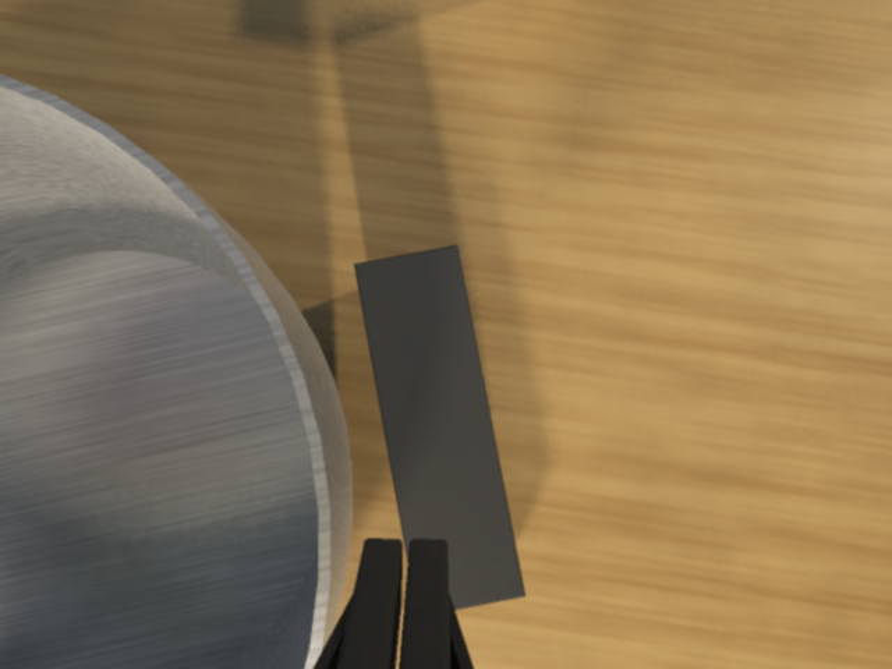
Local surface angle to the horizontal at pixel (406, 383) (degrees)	0°
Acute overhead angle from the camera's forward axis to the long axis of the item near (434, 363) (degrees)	11°
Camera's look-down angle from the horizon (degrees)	86°
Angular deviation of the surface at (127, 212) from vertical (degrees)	14°
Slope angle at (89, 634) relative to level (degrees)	0°
